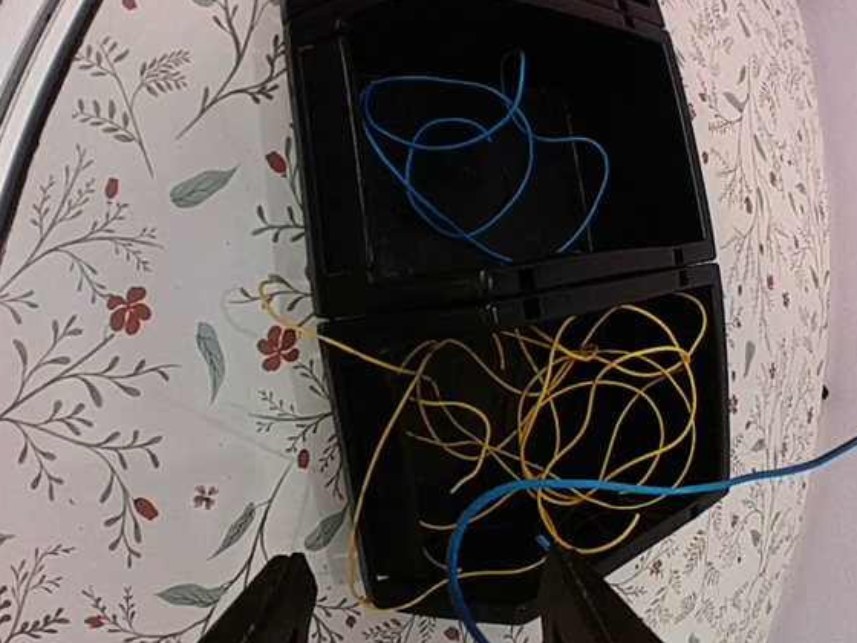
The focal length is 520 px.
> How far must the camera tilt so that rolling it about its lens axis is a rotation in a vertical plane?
62°
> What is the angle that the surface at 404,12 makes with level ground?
88°
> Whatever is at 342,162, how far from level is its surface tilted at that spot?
36°
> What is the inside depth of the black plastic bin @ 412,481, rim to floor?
8 centimeters
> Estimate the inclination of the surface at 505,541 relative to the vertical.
1°
